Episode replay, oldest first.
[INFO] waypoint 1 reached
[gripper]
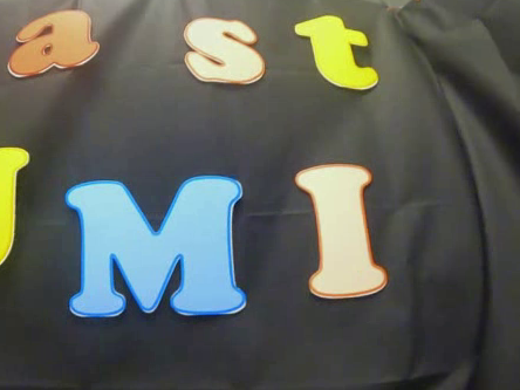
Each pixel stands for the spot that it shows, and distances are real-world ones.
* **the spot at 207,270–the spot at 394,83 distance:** 70.8 centimetres
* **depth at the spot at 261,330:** 68.4 centimetres
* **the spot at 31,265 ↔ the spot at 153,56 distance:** 59.2 centimetres
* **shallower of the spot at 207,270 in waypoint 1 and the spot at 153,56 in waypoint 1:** The spot at 207,270 in waypoint 1
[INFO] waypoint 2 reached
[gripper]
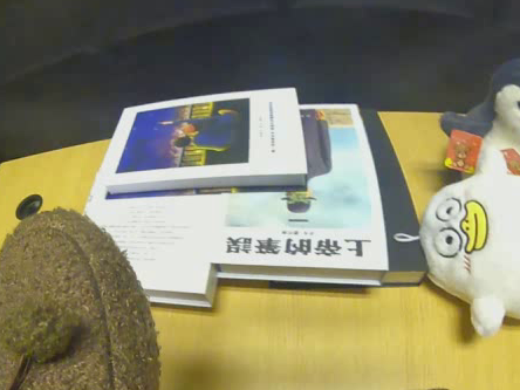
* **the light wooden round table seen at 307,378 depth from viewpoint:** 32.6 centimetres
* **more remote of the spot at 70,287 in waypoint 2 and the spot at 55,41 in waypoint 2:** The spot at 55,41 in waypoint 2
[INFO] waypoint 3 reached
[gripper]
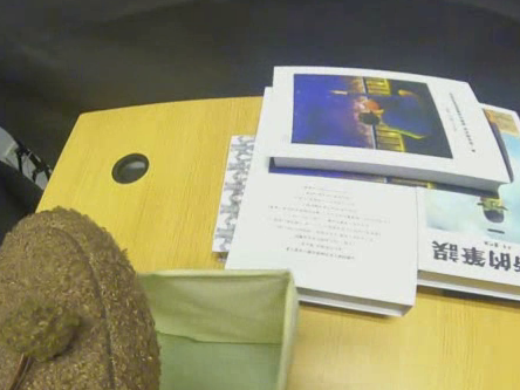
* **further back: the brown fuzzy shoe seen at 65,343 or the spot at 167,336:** The spot at 167,336
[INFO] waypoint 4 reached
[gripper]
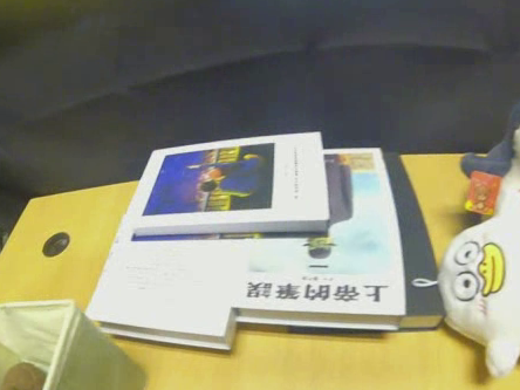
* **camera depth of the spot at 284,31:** 54.6 centimetres
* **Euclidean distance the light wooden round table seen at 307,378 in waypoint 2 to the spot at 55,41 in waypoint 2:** 65.8 centimetres
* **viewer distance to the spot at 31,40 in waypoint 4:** 53.5 centimetres
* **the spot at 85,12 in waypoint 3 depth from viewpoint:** 50.6 centimetres
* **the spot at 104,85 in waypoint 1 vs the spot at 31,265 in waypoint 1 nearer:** The spot at 31,265 in waypoint 1
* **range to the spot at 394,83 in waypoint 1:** 91.4 centimetres
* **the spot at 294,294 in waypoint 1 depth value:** 71.2 centimetres
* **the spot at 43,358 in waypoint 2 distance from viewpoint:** 9.3 centimetres
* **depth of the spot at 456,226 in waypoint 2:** 33.0 centimetres
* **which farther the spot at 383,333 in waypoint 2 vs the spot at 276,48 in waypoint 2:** The spot at 276,48 in waypoint 2
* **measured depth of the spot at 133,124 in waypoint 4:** 66.1 centimetres
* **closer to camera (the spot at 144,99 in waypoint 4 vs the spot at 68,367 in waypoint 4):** The spot at 68,367 in waypoint 4
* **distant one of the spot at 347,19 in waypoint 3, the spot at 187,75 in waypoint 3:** The spot at 187,75 in waypoint 3
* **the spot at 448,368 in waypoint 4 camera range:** 32.3 centimetres
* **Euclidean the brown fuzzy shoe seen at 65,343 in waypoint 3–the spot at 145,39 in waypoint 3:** 58.2 centimetres
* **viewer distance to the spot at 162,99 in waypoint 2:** 65.0 centimetres
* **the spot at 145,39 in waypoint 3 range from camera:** 55.5 centimetres
